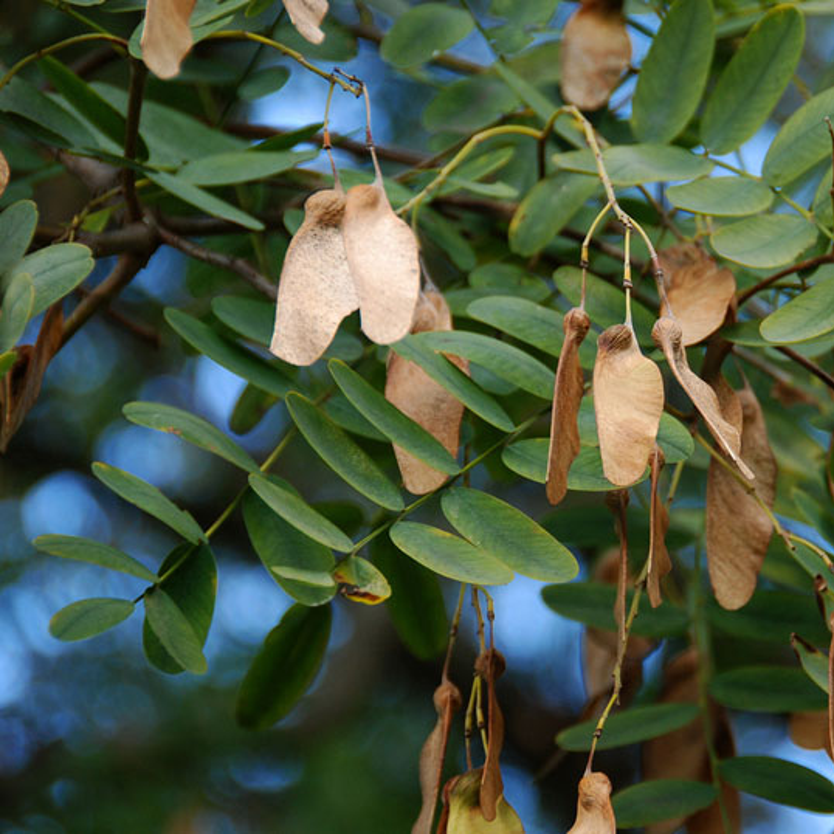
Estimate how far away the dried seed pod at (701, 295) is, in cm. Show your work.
Endpoints: (689, 243), (689, 347)
Physical span ≈ 3.1 cm
Span in pixels = 347 - 243 = 104 px
Focal length ≈ 4840 px
Distance from the camera = focal length * physical span / span in pixels = 4840 * 3.1 / 104 = 144.3 cm
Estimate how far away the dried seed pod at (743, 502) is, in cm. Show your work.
Endpoints: (748, 386), (732, 610)
Physical span ≈ 6.7 cm
Span in pixels = sqrt((748 - 732)^2 + (610 - 386)^2) = 225 px
Distance from the camera = focal length * physical span / span in pixels = 4840 * 6.7 / 225 = 144.1 cm
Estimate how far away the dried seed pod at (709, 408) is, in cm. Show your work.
Endpoints: (658, 319), (753, 482)
Physical span ≈ 5.3 cm
Span in pixels = sqrt((753 - 658)^2 + (482 - 319)^2) = 189 px
Distance from the camera = focal length * physical span / span in pixels = 4840 * 5.3 / 189 = 135.7 cm
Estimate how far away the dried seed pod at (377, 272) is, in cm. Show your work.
Endpoints: (365, 184), (398, 341)
Physical span ≈ 4.6 cm
Span in pixels = sqrt((398 - 365)^2 + (341 - 184)^2) = 160 px
Distance from the camera = focal length * physical span / span in pixels = 4840 * 4.6 / 160 = 139.2 cm
